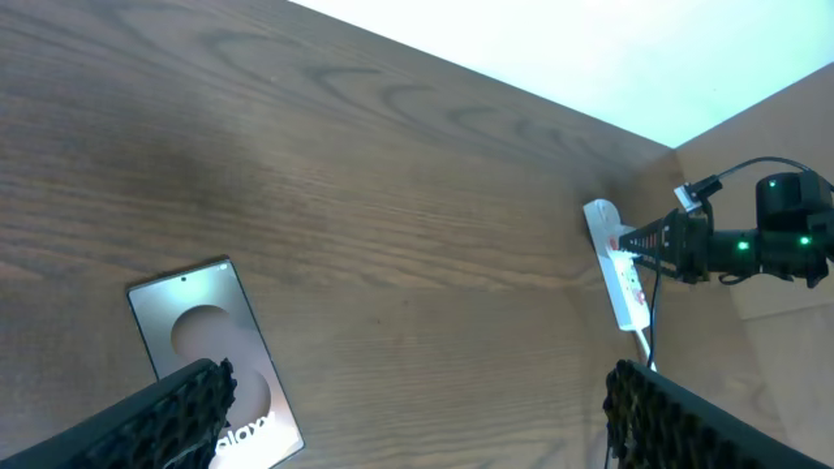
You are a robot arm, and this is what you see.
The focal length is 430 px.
Relative to my fingertips, how far to the side is the phone at pixel x=189, y=304? Tell me briefly. Answer: Just about 175mm left.
What's the approach-axis offset to the phone at pixel x=189, y=304 from the fingertips? Tell me briefly. Answer: 192mm from the fingertips.
